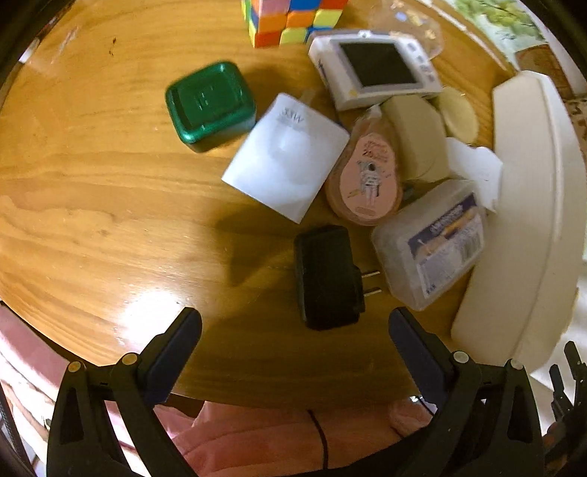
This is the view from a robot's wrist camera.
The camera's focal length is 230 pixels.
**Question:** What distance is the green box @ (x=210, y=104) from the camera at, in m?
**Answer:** Approx. 0.082 m

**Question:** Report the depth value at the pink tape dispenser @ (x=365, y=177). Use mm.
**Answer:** Approx. 122 mm

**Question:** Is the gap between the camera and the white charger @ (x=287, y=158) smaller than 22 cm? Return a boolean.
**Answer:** True

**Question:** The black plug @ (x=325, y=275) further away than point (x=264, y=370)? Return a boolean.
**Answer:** False

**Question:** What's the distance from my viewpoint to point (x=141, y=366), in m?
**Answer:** Approx. 0.057 m

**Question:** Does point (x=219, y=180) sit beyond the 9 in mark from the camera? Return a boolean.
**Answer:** False

